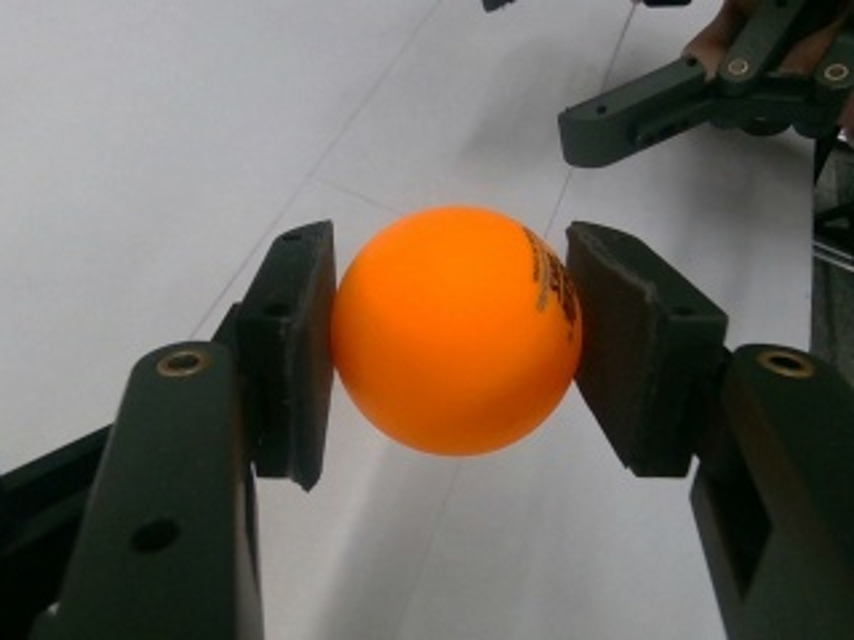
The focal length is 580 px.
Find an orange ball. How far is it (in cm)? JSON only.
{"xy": [457, 318], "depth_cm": 7.3}
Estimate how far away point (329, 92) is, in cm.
25.1
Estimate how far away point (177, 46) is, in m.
0.250
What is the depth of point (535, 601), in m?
0.160
